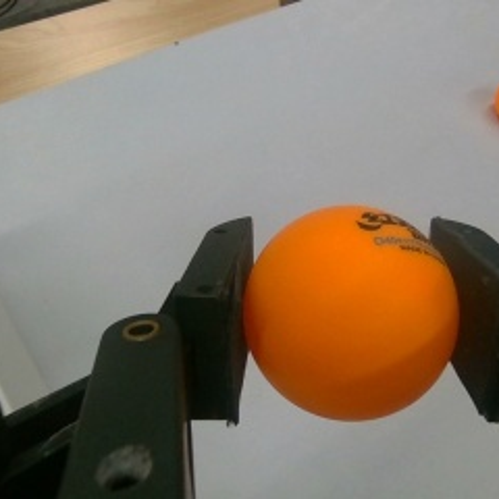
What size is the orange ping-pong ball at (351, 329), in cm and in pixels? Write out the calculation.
Real size ≈ 4.1 cm
Opposite edges: (351, 206), (351, 421)
Size in pixels = 421 - 206 = 215 px
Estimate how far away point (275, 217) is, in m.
0.295
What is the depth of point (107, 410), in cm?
5.6
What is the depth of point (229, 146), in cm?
31.8
